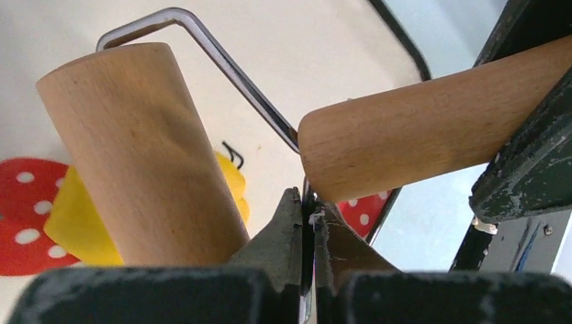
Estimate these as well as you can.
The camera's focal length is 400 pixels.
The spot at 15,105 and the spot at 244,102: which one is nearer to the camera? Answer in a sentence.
Depth-wise, of the spot at 15,105 and the spot at 244,102, the nearer is the spot at 15,105.
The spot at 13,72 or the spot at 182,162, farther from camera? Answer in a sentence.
Between the spot at 13,72 and the spot at 182,162, the greater distance from the camera belongs to the spot at 13,72.
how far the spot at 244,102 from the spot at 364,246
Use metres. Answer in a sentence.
The 3D distance between the spot at 244,102 and the spot at 364,246 comes to 0.130 meters.
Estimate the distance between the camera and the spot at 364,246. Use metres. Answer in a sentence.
The camera sees the spot at 364,246 at a depth of 0.092 meters.
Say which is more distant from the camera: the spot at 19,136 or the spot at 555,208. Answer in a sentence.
Of the spot at 19,136 and the spot at 555,208, the more distant from the viewpoint is the spot at 19,136.
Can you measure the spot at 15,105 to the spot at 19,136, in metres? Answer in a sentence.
In the real scene, the spot at 15,105 and the spot at 19,136 are separated by 0.012 meters, point to point.
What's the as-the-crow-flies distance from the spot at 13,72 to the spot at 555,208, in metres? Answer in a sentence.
The direct distance between the spot at 13,72 and the spot at 555,208 works out to 0.189 meters.
